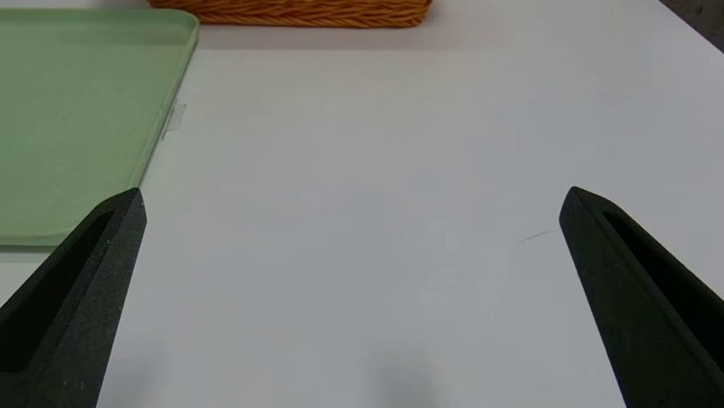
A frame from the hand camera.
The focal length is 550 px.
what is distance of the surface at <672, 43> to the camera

around 46.9 centimeters

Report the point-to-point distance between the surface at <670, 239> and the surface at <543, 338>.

around 10.2 centimeters

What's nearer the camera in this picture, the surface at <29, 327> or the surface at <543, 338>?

the surface at <29, 327>

